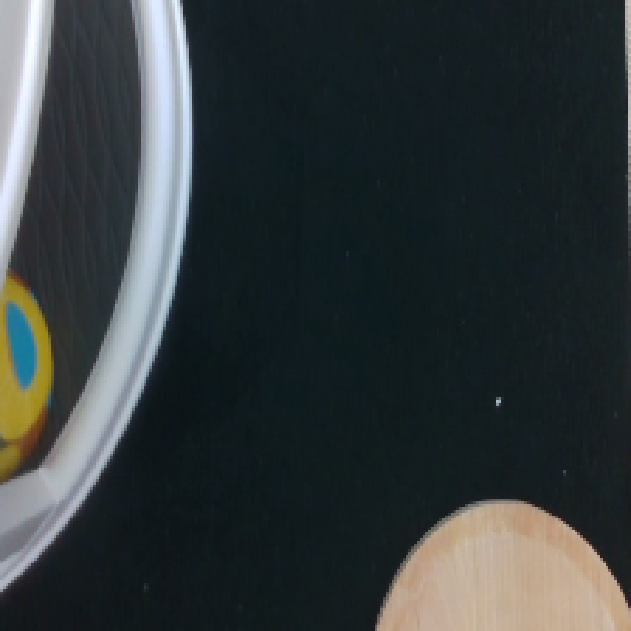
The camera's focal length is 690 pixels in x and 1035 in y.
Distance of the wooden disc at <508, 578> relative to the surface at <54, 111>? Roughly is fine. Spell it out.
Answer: two hundred thirty-seven millimetres
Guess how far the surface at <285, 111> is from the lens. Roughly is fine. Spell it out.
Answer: three hundred five millimetres
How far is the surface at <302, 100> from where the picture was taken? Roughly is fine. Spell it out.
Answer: three hundred five millimetres
